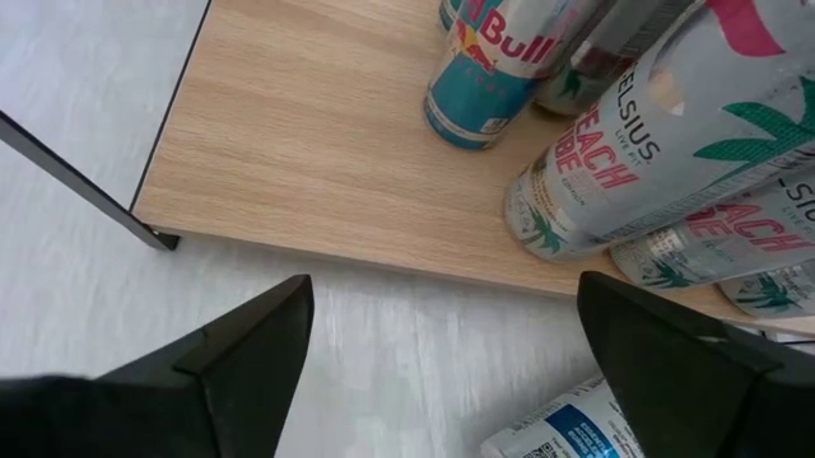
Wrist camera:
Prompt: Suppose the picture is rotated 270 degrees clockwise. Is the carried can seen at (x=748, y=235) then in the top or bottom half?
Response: Top.

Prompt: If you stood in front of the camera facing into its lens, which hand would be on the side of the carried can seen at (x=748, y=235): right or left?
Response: Left.

